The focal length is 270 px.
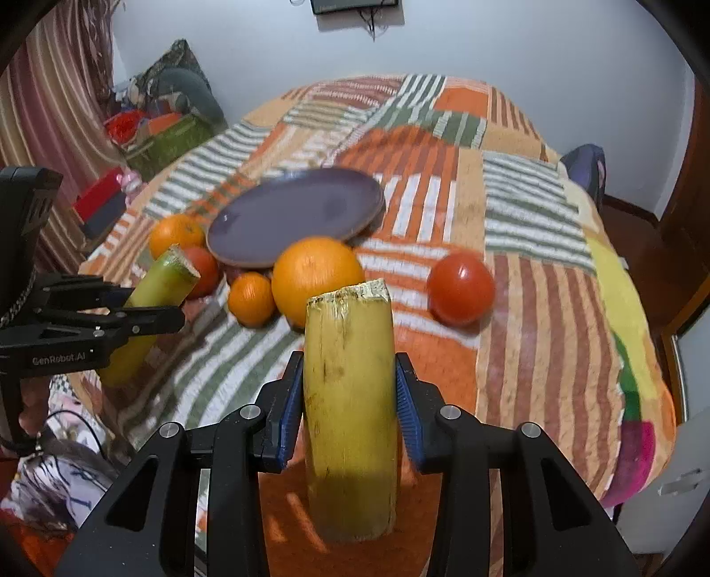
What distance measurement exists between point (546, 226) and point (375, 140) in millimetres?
274

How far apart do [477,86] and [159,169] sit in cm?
155.8

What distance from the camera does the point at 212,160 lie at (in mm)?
425

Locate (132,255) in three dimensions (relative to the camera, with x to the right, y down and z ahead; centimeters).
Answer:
(-30.5, -5.5, 30.0)

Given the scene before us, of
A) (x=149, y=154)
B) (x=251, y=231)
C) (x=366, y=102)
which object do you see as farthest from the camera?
(x=149, y=154)

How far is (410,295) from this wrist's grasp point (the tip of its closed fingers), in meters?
0.089

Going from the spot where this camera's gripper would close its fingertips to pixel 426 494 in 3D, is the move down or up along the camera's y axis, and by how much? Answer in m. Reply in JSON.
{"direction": "down", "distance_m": 0.062}

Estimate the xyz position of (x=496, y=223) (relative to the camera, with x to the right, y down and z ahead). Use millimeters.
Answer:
(149, -71, 239)

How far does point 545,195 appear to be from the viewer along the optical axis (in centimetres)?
26.3

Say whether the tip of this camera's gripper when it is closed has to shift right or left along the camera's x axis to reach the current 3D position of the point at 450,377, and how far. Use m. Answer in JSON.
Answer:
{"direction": "right", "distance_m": 0.060}

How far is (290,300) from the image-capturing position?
16.9 centimetres

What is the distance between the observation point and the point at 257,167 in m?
0.402

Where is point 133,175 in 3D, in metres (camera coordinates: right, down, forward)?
(-0.805, -0.448, 0.729)

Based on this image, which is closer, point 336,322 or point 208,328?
point 336,322

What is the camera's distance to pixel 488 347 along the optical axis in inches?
6.53

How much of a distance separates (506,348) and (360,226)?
150mm

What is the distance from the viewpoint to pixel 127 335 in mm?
120

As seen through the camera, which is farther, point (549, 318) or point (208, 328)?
point (208, 328)

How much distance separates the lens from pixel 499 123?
404mm

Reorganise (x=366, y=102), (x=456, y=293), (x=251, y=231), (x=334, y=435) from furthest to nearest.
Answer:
(x=366, y=102), (x=251, y=231), (x=456, y=293), (x=334, y=435)

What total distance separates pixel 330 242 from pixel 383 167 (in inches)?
7.69

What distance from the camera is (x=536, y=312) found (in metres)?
0.167

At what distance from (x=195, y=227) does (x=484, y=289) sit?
0.910 feet

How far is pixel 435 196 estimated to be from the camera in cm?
26.3

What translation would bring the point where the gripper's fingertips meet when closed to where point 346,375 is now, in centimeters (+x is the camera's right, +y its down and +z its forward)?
(-0.1, -0.9, -3.8)

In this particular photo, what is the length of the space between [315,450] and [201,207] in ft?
1.192

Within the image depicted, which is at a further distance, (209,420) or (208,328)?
(208,328)
